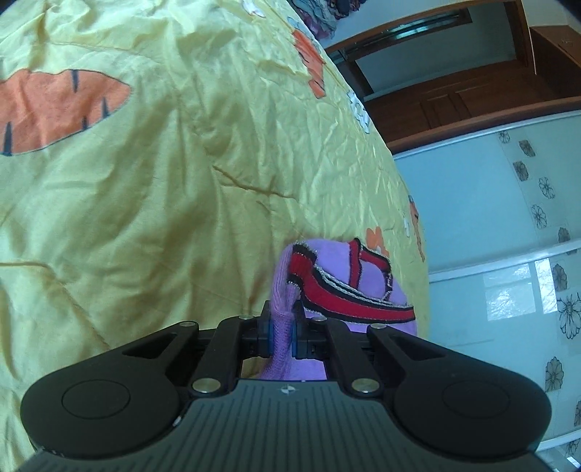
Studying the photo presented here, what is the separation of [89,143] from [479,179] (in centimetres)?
147.2

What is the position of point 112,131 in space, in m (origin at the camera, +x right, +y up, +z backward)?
(-0.089, 0.057, -0.109)

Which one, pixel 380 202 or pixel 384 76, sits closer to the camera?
pixel 380 202

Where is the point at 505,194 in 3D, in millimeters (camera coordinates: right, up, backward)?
(1032, 236, -963)

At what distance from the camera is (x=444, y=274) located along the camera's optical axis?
1014 millimetres

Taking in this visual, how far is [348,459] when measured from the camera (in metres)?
0.04

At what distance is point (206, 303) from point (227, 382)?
0.09 m

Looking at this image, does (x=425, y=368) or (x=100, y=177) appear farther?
(x=100, y=177)

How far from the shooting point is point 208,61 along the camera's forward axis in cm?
17.3

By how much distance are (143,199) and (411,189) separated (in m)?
1.45

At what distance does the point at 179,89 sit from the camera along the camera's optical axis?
147 millimetres

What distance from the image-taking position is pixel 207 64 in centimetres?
17.2

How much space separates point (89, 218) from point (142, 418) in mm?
93

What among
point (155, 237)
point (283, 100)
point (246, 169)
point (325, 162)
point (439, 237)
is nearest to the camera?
point (155, 237)

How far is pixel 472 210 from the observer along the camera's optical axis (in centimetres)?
105.4

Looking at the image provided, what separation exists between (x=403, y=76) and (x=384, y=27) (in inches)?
80.08

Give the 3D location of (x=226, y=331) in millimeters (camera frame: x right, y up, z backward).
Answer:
(-21, -30, -90)

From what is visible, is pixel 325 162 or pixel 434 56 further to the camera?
pixel 434 56

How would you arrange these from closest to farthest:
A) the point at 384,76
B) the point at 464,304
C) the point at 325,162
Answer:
the point at 325,162, the point at 464,304, the point at 384,76

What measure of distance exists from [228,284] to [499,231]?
123.1 cm

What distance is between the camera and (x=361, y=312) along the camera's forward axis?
0.30 meters

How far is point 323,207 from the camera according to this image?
0.29m

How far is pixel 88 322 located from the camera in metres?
0.09
